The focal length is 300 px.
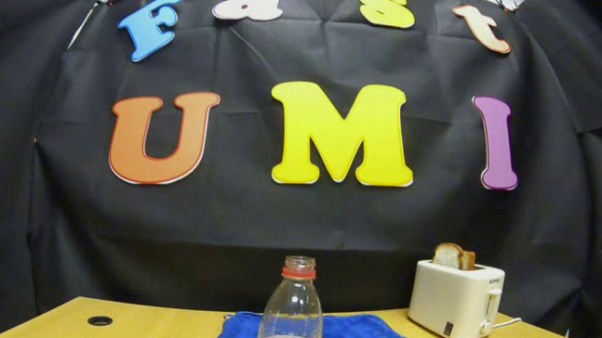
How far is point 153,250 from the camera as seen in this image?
0.547 meters

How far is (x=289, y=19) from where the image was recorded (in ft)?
2.508

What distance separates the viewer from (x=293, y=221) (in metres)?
0.589

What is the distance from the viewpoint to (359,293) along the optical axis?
0.582 m

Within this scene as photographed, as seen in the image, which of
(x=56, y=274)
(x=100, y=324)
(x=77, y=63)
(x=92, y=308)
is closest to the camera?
(x=100, y=324)

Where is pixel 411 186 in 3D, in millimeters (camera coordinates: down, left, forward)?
(33, -250, 632)

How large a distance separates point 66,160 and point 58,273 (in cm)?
33.8

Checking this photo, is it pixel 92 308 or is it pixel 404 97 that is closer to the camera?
pixel 92 308

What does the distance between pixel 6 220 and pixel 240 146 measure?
61.2 cm

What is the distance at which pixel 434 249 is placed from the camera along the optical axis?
60.9 cm

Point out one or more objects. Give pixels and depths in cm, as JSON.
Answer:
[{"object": "folded blue towel", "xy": [360, 333], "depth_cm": 41.8}, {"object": "white toaster", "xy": [454, 299], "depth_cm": 42.9}]

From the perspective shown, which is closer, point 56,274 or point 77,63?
point 56,274

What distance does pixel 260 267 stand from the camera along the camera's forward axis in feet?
1.841

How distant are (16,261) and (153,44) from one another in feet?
2.568

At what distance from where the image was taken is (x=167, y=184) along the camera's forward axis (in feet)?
1.947

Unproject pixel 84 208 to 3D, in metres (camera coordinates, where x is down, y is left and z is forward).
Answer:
(0.084, 0.505, 0.552)

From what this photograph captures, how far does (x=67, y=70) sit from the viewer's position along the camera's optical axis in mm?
653

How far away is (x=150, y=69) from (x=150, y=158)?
1.041 ft
